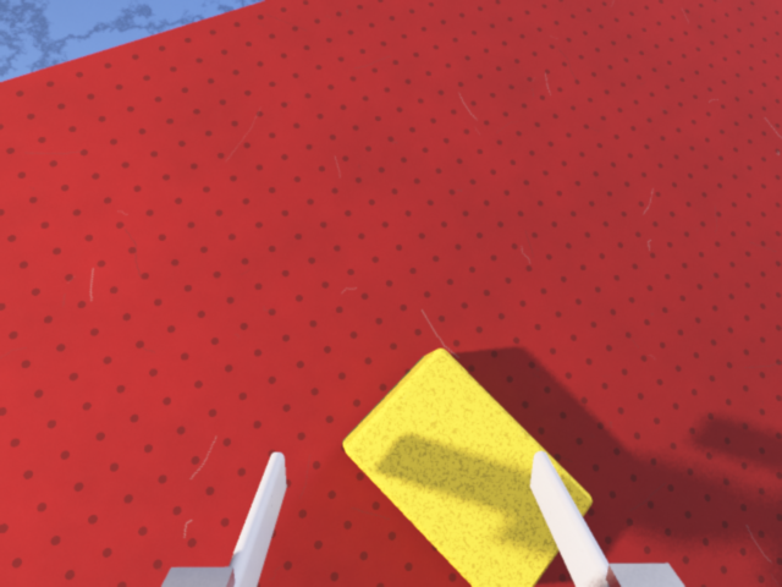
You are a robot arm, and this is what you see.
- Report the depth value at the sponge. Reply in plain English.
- Seen from the camera, the sponge lies at a depth of 188 mm.
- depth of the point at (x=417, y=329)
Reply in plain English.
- In this image, the depth of the point at (x=417, y=329) is roughly 236 mm.
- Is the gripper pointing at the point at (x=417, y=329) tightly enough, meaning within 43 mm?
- Yes
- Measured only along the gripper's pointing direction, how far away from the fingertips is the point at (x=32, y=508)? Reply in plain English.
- The point at (x=32, y=508) lies ahead of the gripper tips, along the gripper axis, by 28 mm.
